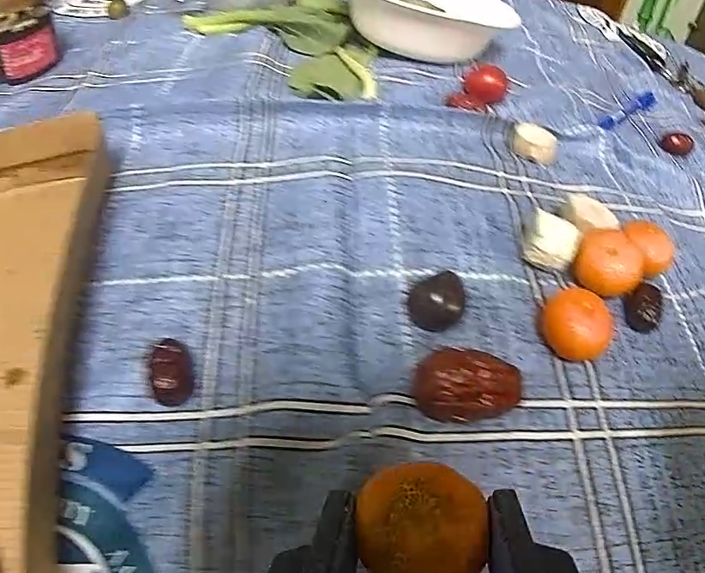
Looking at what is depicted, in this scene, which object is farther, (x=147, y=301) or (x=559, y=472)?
(x=147, y=301)

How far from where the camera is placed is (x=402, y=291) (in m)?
0.24

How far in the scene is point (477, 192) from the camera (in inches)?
11.65

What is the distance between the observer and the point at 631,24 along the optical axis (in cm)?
95.3

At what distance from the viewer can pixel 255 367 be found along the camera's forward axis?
208 millimetres

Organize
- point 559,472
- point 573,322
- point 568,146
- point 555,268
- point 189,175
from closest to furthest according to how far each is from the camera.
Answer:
point 559,472, point 573,322, point 555,268, point 189,175, point 568,146

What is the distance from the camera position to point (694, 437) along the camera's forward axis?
199mm

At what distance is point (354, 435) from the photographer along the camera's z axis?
19.2 centimetres

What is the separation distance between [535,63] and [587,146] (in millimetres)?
135

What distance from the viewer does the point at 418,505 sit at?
0.326 feet

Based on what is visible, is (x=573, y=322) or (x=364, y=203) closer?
(x=573, y=322)

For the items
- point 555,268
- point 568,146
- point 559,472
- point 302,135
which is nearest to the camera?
point 559,472

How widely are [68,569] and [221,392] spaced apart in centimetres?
9.2

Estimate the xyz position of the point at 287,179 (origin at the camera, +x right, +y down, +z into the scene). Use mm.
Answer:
(-36, -59, 288)

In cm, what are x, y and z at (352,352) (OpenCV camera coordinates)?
(0.0, 2.7, 21.7)

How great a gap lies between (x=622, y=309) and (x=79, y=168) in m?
0.31

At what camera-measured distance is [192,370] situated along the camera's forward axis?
0.20 meters

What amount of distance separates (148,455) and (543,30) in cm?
53.6

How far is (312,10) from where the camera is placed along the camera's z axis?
1.392ft

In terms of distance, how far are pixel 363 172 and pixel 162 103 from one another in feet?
0.53

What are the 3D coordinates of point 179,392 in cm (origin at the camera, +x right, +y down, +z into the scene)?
(-6.7, 3.8, 19.2)

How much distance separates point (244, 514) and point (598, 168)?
311mm
